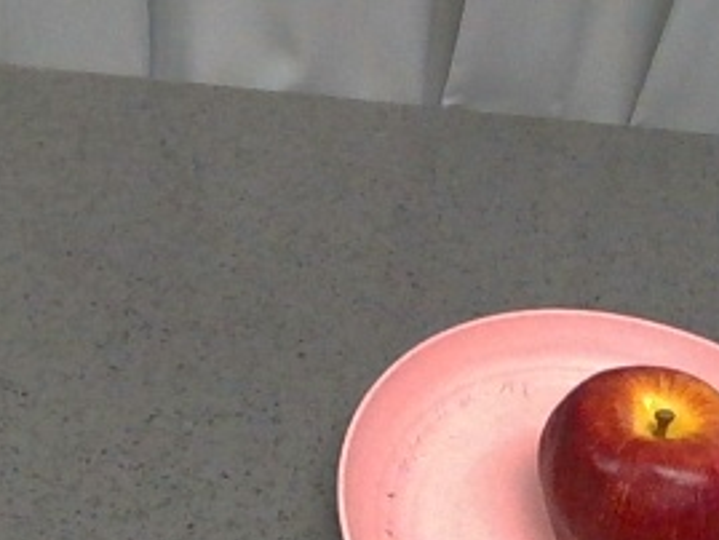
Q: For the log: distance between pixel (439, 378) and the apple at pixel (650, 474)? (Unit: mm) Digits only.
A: 127
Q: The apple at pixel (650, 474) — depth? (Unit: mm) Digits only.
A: 382
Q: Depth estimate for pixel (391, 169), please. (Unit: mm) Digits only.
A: 656
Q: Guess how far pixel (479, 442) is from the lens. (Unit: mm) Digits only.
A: 477
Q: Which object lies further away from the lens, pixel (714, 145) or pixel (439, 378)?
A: pixel (714, 145)
